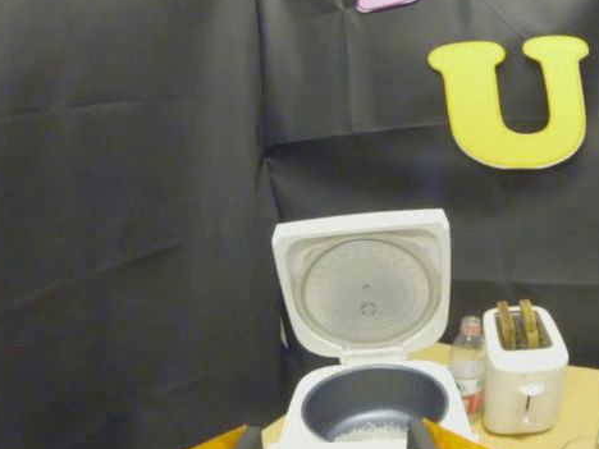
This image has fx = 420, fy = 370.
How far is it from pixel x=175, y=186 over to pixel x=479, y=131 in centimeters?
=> 72.9
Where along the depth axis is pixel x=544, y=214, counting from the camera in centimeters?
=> 76.1
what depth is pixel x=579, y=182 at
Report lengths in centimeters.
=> 69.8
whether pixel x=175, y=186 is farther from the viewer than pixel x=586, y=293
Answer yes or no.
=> Yes
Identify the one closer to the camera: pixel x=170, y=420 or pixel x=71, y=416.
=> pixel x=71, y=416
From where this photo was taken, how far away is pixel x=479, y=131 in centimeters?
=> 81.5
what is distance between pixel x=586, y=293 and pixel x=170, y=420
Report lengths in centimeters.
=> 106.1
